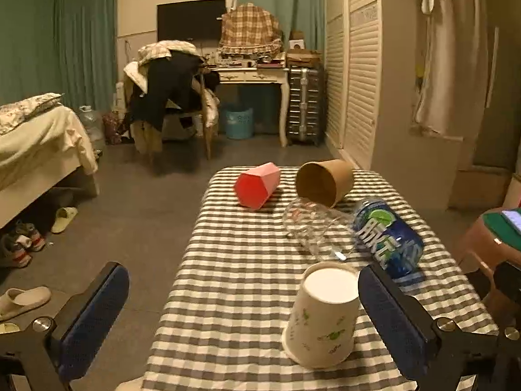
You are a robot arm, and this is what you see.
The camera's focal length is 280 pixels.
Treating the picture as a map oriented with north at the top, which is further south: the pink hexagonal cup at [257, 183] or the white paper cup at [317, 338]?

The white paper cup

If the photo were flipped upside down, which of the white paper cup at [317, 338] or the pink hexagonal cup at [257, 183] would end up nearer the bottom edge?

The pink hexagonal cup

